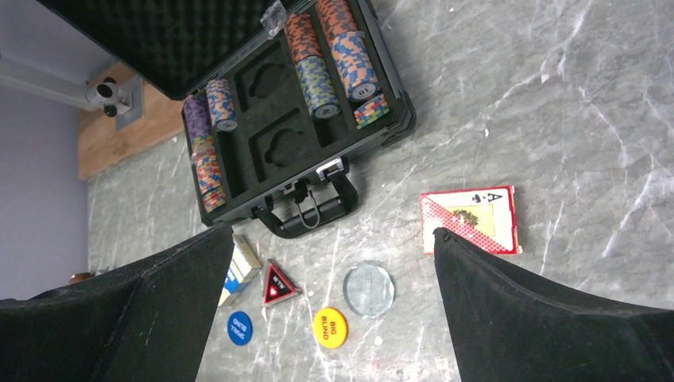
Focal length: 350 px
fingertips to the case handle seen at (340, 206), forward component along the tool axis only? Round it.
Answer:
Approx. 0.17 meters.
